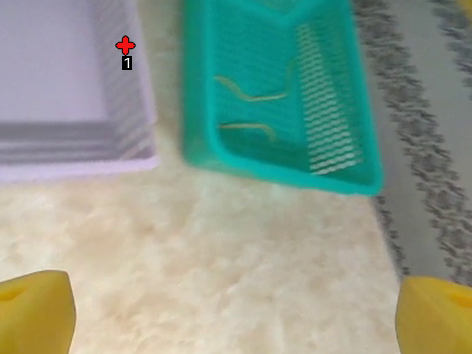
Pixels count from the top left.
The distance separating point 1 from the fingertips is 16.9 inches.
